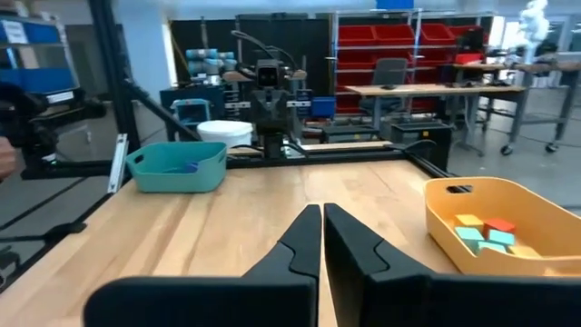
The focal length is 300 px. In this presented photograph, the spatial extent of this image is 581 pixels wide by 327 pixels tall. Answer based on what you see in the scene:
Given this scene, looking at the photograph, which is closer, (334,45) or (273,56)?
(273,56)

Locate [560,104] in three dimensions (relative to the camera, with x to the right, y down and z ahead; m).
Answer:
(3.093, -0.708, 3.370)

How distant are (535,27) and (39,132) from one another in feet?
12.157

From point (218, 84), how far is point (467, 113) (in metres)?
2.743

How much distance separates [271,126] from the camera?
2.458 feet

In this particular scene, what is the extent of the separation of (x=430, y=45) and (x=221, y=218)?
383.2 centimetres

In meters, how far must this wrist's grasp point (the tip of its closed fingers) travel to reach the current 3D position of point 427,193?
0.412

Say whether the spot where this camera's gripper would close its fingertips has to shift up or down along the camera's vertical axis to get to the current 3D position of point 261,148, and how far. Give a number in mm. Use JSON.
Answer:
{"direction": "up", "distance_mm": 67}

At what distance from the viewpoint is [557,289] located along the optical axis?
0.035 meters

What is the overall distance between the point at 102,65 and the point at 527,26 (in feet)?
11.608

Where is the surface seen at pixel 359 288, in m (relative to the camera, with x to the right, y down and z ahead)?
(0.014, 0.026, 0.061)

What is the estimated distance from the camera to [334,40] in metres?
3.547

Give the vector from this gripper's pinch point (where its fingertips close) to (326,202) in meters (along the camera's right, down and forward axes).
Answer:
(0.058, 0.054, 0.479)

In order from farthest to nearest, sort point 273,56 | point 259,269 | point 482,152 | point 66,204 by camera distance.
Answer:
point 482,152 > point 66,204 > point 273,56 > point 259,269

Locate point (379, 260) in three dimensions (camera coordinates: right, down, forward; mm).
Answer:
(19, 21, 65)

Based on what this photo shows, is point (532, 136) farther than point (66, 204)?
Yes

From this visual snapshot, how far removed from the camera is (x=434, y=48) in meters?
3.557

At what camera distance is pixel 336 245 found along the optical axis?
8.0 cm

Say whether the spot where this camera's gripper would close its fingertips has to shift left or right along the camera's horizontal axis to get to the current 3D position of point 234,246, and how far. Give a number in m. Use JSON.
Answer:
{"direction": "left", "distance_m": 0.099}

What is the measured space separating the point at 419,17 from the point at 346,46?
949 millimetres

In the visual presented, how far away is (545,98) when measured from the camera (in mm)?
3440

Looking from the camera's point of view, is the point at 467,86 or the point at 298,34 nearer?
the point at 467,86

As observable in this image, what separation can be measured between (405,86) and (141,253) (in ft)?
11.319

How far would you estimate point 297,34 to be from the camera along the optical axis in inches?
146.79

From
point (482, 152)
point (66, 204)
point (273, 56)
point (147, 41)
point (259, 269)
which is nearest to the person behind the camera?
point (259, 269)

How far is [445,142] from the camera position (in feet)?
8.036

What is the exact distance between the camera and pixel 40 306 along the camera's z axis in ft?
1.164
